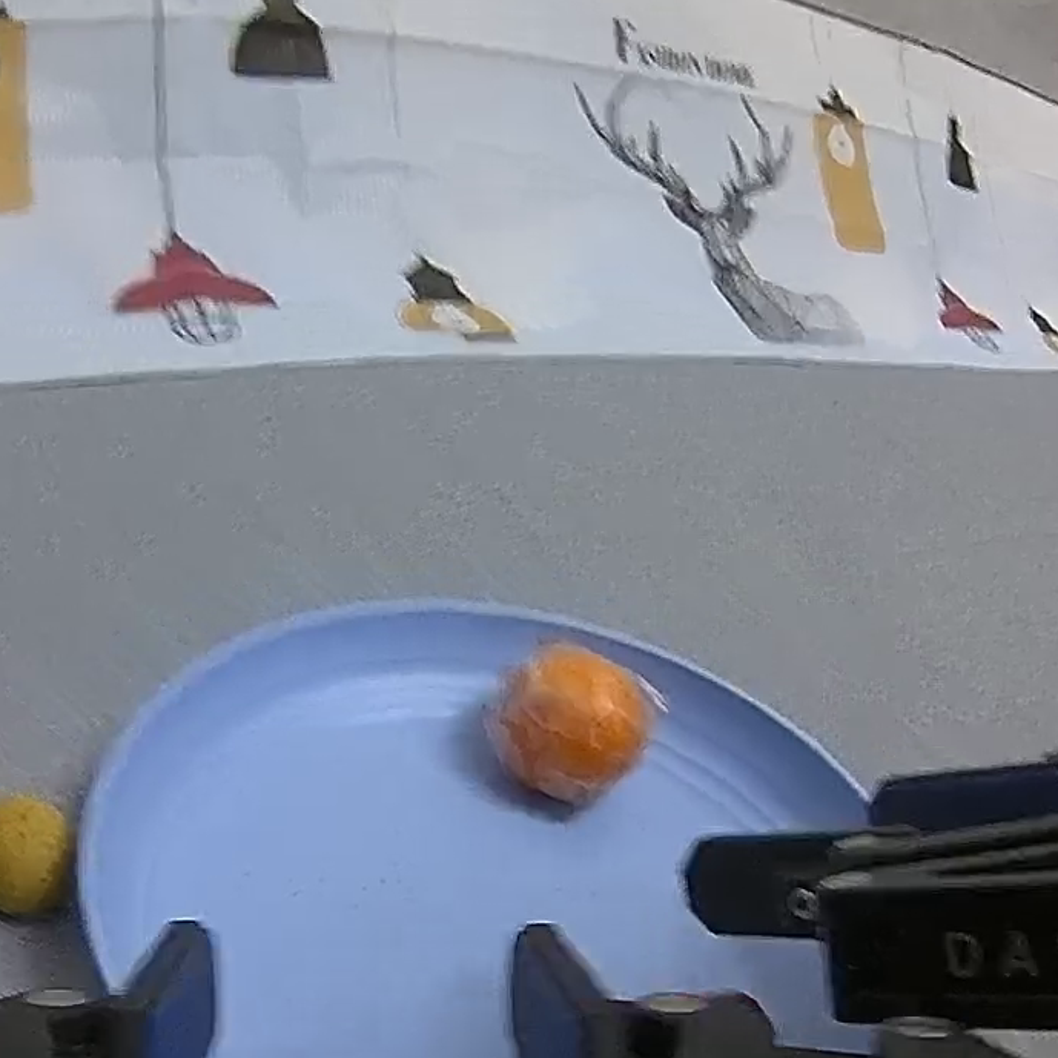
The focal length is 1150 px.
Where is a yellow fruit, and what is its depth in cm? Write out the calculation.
Position in the image: (16, 856)
Edges: (7, 918), (20, 794)
Size in the image = sqrt((20 - 7)**2 + (918 - 794)**2) = 125 px
Actual size ~ 2.8 cm
Depth = focal length * actual size / size in the image = 1150 * 2.8 / 125 = 25.8 cm
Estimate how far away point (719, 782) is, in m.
0.311
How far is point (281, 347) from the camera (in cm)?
51.8
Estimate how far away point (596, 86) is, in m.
0.642
